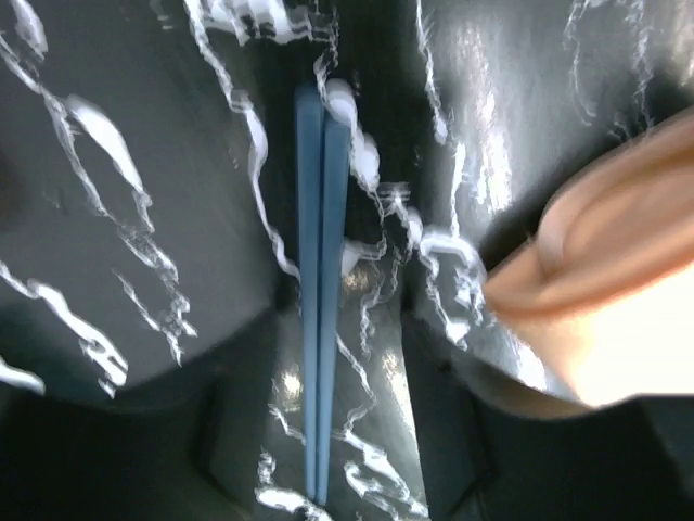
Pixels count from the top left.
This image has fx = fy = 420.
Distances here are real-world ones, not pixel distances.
How far do you reckon point <676, 376> is from point <244, 172>?
=> 14.7 cm
I'm wondering how far point <576, 269> is from point <377, 256>.
=> 5.8 cm
Which one is deeper in the image, point <377, 256> or point <664, 132>?
=> point <377, 256>
Point <664, 132> from point <386, 322>, distance?
=> 9.8 cm
